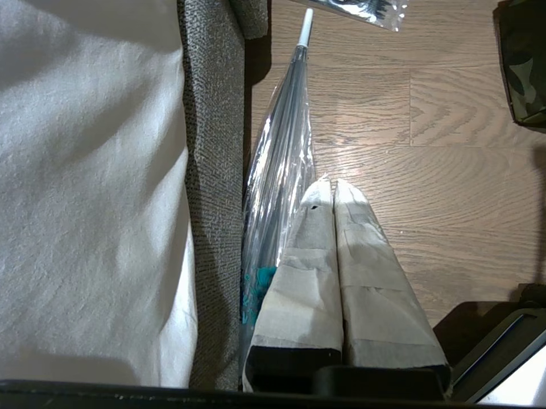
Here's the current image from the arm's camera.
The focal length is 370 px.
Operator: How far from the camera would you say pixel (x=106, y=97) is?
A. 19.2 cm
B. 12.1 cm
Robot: A. 19.2 cm
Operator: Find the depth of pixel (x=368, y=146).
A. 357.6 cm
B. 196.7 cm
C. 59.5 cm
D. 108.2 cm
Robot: C. 59.5 cm
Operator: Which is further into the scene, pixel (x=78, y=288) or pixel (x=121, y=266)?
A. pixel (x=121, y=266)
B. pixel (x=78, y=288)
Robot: A. pixel (x=121, y=266)
